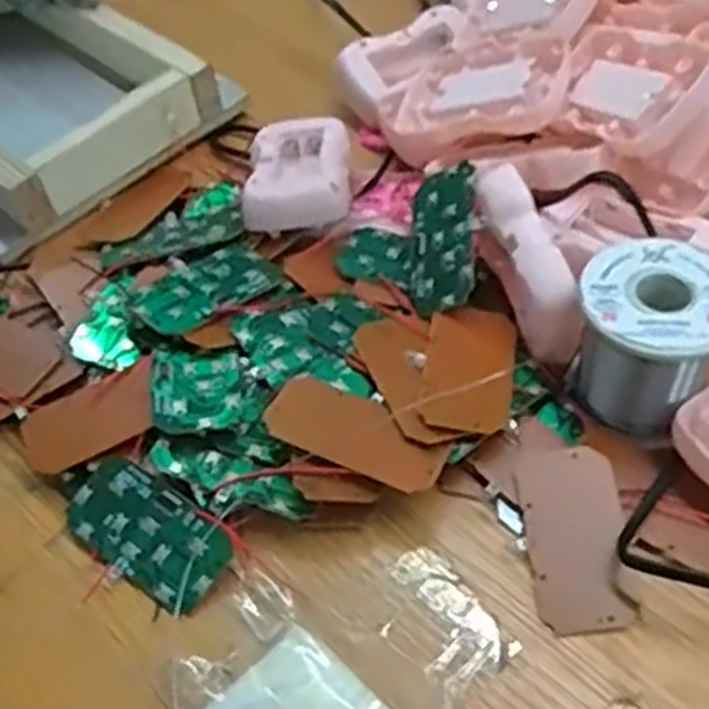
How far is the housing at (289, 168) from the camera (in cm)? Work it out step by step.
Edge pixels: (295, 119), (295, 231)
Physical size ~ 5.8 cm
Size in pixels = 231 - 119 = 112 px
Focal length ~ 900 px
Depth = focal length * physical size / size in pixels = 900 * 5.8 / 112 = 46.6 cm
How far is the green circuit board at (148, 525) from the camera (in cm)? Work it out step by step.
Edge pixels: (82, 480), (215, 583)
Physical size ~ 6.8 cm
Size in pixels = sqrt((215 - 82)**2 + (583 - 480)**2) = 168 px
Depth = focal length * physical size / size in pixels = 900 * 6.8 / 168 = 36.4 cm
